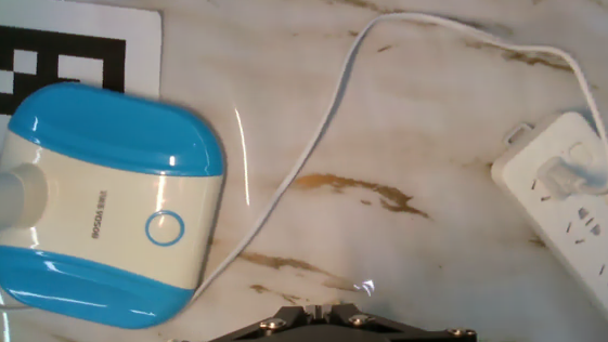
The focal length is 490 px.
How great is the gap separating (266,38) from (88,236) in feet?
0.65

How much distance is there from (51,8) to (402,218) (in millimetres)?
315

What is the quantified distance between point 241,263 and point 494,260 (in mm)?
206

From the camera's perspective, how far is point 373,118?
38.6 cm

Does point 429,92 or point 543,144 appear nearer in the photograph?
point 543,144

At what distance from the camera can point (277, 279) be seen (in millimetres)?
396

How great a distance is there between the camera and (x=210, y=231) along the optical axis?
1.288 ft

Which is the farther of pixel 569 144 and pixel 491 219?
pixel 491 219

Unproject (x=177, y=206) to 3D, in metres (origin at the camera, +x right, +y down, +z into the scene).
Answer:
(-0.094, 0.026, 0.366)

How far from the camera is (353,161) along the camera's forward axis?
0.39 m

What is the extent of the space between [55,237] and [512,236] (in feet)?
1.15

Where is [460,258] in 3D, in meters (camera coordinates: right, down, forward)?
(0.127, 0.071, 0.393)

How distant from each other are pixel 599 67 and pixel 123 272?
1.305 ft

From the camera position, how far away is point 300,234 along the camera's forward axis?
39.3 cm

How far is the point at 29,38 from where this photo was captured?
385mm

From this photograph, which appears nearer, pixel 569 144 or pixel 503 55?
pixel 569 144

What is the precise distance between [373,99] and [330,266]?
139 mm

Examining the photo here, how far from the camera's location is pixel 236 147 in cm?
38.9

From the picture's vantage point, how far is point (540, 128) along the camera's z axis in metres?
0.36

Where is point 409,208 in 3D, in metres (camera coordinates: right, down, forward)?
(0.085, 0.030, 0.391)

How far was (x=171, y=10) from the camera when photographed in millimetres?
382
